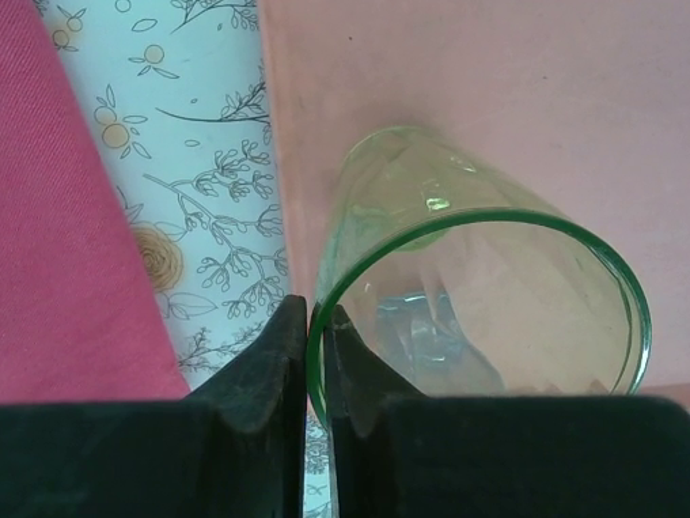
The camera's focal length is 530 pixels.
depth to point column 55, row 78 (cm) = 21
measured depth of the tray at column 533, row 38 (cm) = 23
point column 457, row 475 depth (cm) = 3
Euclidean distance point column 287, row 129 to the tray at column 533, row 38 (cm) = 11
lens-to-point column 265, row 72 distance (cm) = 22
